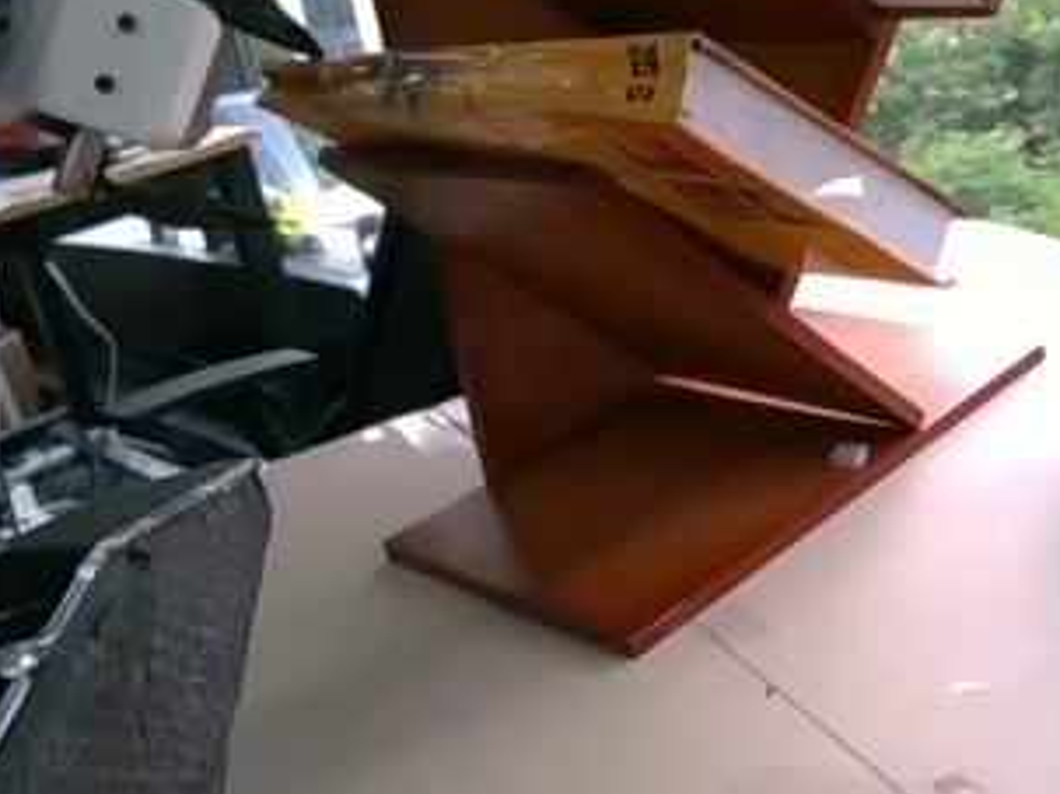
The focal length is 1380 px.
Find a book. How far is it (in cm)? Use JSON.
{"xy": [673, 117], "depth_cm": 38.0}
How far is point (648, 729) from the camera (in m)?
0.446
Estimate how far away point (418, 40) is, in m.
0.583
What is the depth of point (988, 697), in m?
0.421
